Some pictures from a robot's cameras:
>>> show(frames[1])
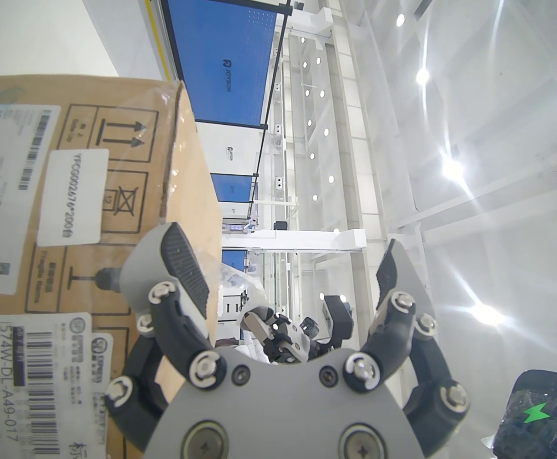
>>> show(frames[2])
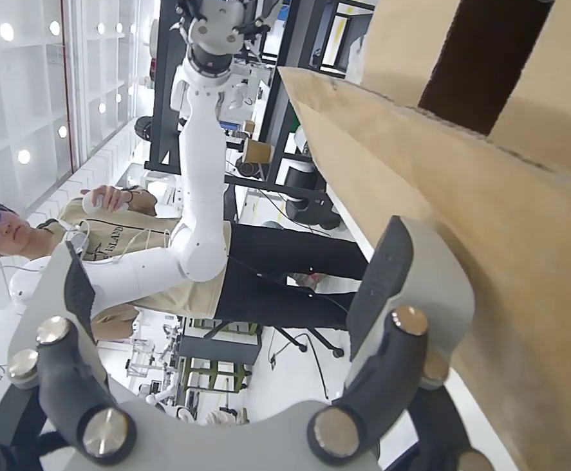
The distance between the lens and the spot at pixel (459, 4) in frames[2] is 0.6 feet.
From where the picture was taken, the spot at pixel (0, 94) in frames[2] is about 10.4 feet away.
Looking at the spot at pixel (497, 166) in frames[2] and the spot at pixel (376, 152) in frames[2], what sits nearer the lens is the spot at pixel (497, 166) in frames[2].
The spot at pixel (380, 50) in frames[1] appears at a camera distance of 14.6 feet.
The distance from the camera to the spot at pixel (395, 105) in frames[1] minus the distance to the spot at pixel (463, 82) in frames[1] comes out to 4.2 feet.
